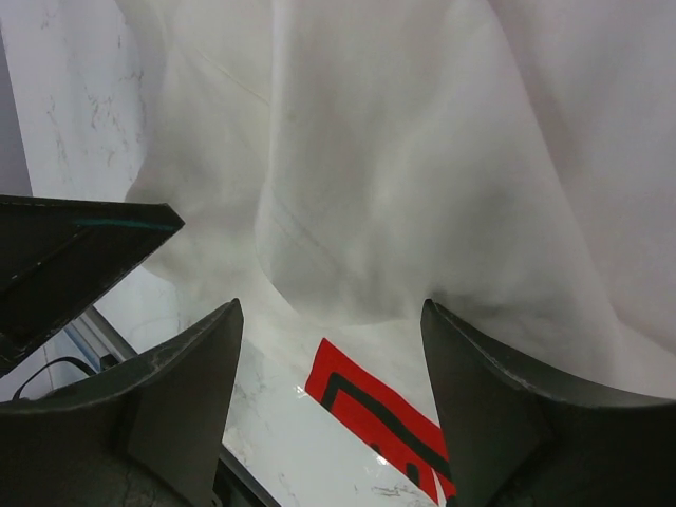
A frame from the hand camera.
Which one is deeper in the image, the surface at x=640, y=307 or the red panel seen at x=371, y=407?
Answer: the red panel seen at x=371, y=407
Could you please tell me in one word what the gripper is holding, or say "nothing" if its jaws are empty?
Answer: Nothing
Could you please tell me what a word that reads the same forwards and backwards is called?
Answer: It is called a palindrome.
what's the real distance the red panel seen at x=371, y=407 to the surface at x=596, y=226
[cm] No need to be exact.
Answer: 12 centimetres
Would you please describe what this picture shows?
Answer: A gripper's dark jaws are open above a crumpled white cloth lying on a pale marbled surface, with a red item with black markings partly visible between them.
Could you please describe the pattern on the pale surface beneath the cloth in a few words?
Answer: Grey marble-like veining
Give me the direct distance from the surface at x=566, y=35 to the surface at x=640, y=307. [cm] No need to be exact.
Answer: 8 centimetres
